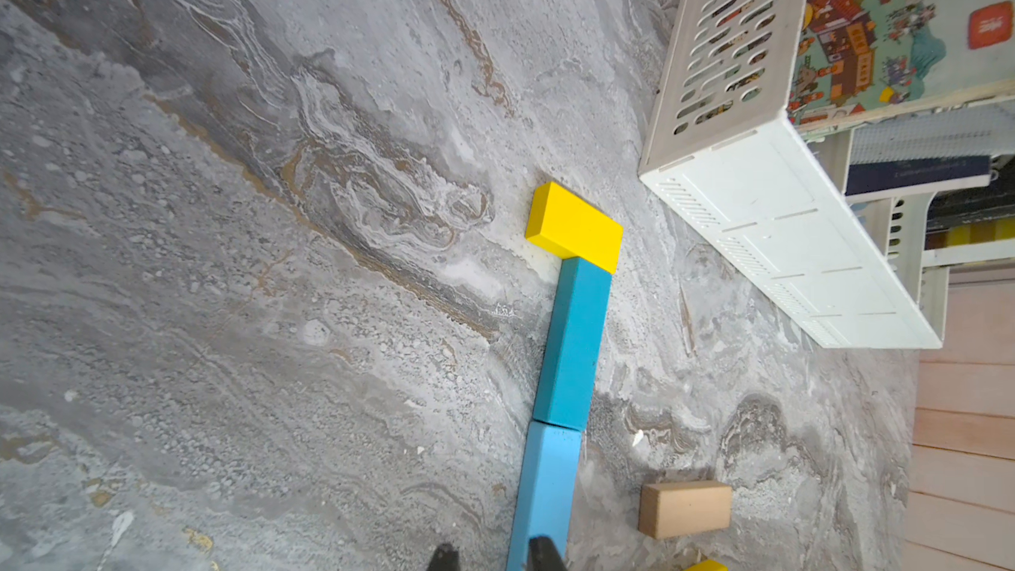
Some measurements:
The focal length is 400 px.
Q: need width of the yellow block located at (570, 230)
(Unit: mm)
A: 33
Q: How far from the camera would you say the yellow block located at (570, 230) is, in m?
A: 0.225
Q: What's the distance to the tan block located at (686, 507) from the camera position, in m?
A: 0.278
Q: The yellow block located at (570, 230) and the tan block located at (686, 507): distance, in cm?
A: 19.7
